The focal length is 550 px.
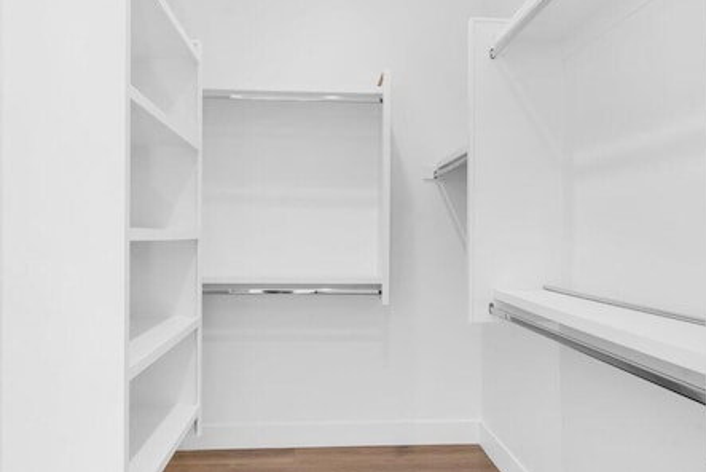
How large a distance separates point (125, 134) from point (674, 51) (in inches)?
44.0

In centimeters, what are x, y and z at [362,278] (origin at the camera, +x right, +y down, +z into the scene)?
(4, 17, 215)

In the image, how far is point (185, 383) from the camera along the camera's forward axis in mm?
1896

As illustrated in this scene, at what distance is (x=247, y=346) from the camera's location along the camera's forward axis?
238 centimetres

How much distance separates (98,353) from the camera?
41.4 inches

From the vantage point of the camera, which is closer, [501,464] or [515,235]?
[515,235]

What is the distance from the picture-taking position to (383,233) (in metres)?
2.09

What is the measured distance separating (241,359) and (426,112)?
1.36 metres

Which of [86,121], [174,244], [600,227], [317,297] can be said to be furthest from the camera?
[317,297]

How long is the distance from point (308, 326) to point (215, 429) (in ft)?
1.94

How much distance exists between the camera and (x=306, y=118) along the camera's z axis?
240 cm

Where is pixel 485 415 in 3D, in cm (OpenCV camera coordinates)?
(58, 78, 237)

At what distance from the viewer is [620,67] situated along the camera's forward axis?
4.41 feet

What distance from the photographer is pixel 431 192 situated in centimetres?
246

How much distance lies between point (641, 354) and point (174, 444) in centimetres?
126

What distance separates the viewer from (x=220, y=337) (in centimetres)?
238

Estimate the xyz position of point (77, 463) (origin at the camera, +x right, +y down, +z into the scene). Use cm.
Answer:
(-53, 44, 104)

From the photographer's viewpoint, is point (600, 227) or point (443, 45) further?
point (443, 45)

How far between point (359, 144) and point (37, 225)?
1.57m

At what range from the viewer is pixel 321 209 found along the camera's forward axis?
241 cm

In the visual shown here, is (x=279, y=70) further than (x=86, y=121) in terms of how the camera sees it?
Yes

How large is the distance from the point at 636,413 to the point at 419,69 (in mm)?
1716

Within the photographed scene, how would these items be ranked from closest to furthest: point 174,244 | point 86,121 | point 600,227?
point 86,121
point 600,227
point 174,244
